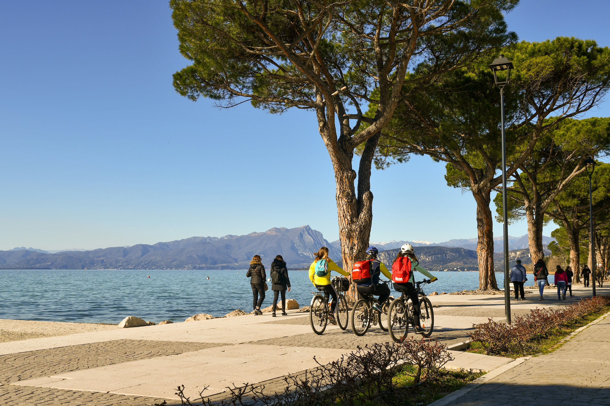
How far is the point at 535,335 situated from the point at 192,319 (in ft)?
33.2

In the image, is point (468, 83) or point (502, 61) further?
point (468, 83)

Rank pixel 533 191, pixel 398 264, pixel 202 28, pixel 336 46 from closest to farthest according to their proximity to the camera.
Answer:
pixel 398 264 < pixel 202 28 < pixel 336 46 < pixel 533 191

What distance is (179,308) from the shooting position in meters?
28.1

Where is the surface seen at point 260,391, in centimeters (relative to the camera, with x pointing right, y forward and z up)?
(-41, 451, -173)

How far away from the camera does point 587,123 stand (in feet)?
77.9

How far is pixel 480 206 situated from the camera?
2175 cm

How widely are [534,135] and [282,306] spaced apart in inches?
466

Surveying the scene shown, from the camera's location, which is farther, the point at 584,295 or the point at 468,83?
the point at 584,295

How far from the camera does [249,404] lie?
13.5 ft

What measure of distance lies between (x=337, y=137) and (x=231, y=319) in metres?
5.74

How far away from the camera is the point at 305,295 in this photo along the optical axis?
39812 millimetres

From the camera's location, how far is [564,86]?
753 inches

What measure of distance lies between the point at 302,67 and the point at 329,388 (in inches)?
344

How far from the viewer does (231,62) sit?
13.0 m

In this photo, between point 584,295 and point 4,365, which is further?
point 584,295

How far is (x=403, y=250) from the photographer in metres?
8.44

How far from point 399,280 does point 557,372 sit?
292cm

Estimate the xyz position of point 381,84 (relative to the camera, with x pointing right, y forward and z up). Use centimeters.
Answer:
(215, 1395, 334)

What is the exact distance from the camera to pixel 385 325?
34.6 ft

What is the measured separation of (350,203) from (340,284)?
378 cm

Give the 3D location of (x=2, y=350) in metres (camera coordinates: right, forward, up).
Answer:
(-4.62, 7.53, -2.25)

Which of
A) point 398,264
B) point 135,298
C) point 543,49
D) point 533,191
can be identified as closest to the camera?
point 398,264
